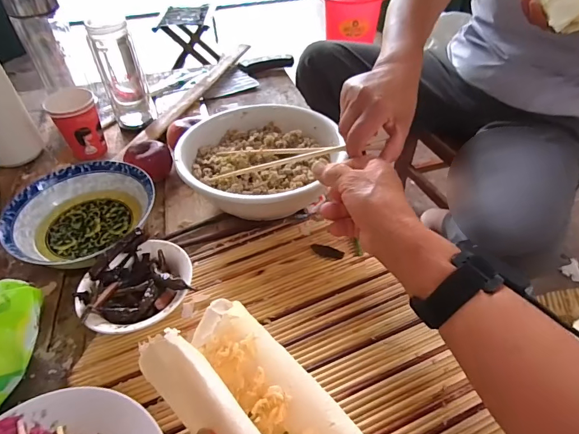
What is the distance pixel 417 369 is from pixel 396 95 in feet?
0.94

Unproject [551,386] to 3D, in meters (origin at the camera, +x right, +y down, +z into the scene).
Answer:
(0.168, 0.108, 0.258)

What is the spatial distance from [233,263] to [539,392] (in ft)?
1.04

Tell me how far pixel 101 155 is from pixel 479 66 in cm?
73.6

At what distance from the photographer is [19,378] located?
0.36 meters

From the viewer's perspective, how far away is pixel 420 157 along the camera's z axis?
4.584 feet

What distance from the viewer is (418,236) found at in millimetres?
325

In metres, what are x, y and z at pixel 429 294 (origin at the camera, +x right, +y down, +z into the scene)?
(0.112, 0.062, 0.320)

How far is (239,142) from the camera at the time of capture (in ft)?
1.90

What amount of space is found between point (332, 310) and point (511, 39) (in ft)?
2.13

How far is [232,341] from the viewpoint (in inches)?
11.46

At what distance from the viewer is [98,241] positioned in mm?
507

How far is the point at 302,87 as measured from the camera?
1.01 meters

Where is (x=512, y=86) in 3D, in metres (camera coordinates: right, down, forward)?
(0.437, -0.257, 0.771)

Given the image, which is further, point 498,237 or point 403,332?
point 498,237

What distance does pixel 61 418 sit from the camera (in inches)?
13.25

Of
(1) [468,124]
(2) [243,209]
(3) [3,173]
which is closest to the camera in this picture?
(2) [243,209]

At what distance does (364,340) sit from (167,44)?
6.090ft

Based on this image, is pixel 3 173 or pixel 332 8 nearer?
pixel 3 173

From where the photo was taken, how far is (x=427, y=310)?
318mm

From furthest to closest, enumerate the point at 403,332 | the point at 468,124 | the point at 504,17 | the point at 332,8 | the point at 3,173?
1. the point at 332,8
2. the point at 468,124
3. the point at 504,17
4. the point at 3,173
5. the point at 403,332

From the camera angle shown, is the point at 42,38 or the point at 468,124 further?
the point at 468,124

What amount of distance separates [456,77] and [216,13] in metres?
1.53
